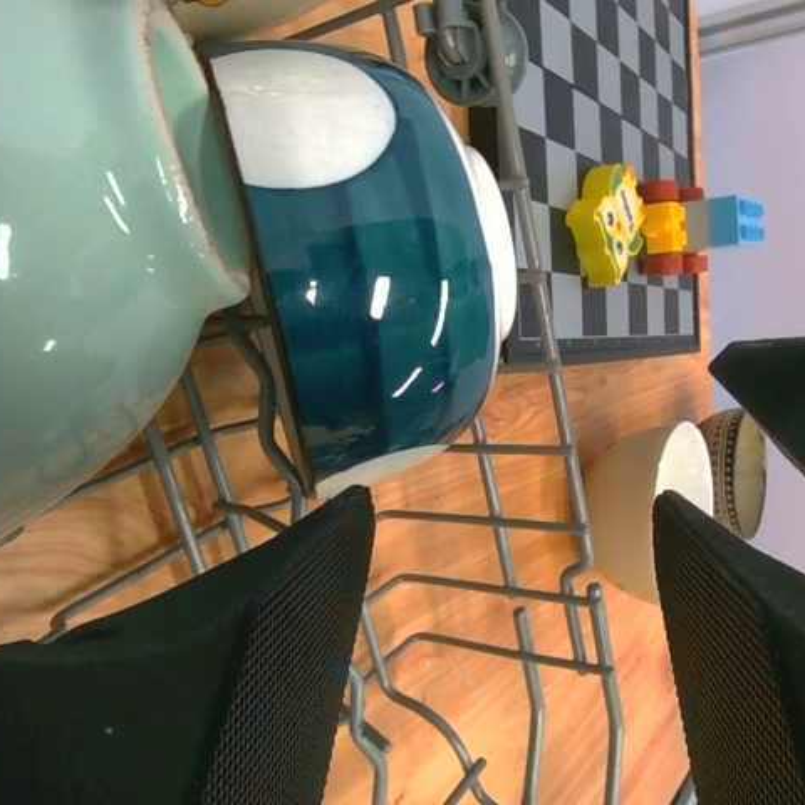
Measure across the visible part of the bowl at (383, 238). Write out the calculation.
Physical size ≈ 9.4 cm
Edges: (340, 49), (422, 460)
Size in the image = √((422 - 340)² + (460 - 49)²) = 419 px
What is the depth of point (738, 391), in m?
0.23
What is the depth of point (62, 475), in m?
0.12
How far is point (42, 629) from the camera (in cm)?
18.8
